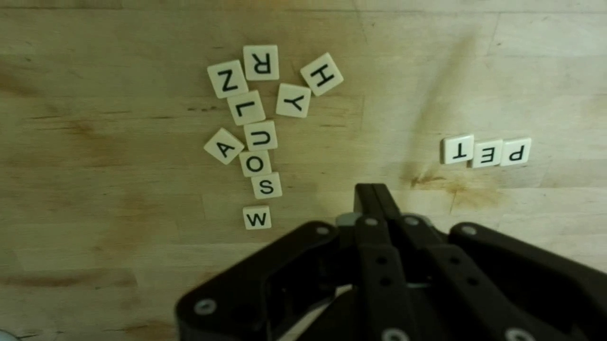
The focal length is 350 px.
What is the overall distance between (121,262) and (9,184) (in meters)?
0.091

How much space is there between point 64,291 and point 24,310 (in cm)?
4.7

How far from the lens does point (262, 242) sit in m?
0.267

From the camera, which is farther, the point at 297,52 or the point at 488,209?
the point at 488,209

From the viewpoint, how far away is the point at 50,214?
245 millimetres

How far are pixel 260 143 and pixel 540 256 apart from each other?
0.514 feet

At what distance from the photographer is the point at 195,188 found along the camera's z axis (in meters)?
0.238

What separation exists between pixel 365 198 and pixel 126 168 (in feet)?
0.538

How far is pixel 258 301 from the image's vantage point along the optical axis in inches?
3.51

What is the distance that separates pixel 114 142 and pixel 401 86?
0.590ft

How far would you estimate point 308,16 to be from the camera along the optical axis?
0.184 meters

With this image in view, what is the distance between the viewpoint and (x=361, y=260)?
97 millimetres

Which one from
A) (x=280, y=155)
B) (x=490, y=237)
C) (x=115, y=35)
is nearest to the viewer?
(x=490, y=237)

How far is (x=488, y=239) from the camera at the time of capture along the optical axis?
11.4 cm

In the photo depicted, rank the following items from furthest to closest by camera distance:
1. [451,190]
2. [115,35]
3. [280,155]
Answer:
[451,190] → [280,155] → [115,35]

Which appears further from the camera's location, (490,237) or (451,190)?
(451,190)

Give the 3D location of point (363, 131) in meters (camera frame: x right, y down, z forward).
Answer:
(0.036, -0.026, 0.222)

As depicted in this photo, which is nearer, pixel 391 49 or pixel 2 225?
pixel 391 49

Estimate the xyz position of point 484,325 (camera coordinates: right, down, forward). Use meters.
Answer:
(0.037, 0.032, 0.072)

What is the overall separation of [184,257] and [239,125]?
0.126 m

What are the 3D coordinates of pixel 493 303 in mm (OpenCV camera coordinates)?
(42, 30, 78)

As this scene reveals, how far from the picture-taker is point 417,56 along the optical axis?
19.8cm

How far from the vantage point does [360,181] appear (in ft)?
0.794
